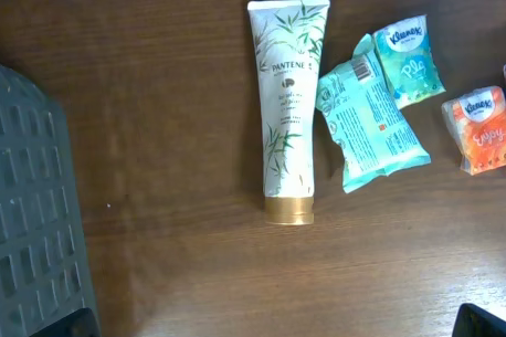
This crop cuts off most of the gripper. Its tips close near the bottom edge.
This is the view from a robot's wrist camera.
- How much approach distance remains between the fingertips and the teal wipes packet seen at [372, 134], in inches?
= 9.9
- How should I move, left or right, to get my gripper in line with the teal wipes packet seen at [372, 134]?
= right
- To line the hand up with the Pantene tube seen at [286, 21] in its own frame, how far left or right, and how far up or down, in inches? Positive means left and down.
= [-0.3, -2.9]
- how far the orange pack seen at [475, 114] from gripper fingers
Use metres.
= 0.326
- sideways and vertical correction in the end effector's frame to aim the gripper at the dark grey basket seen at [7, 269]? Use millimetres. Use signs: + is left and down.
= [185, 77]
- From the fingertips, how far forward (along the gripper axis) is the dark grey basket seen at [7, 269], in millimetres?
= 125
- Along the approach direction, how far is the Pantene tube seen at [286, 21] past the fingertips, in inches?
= 11.7
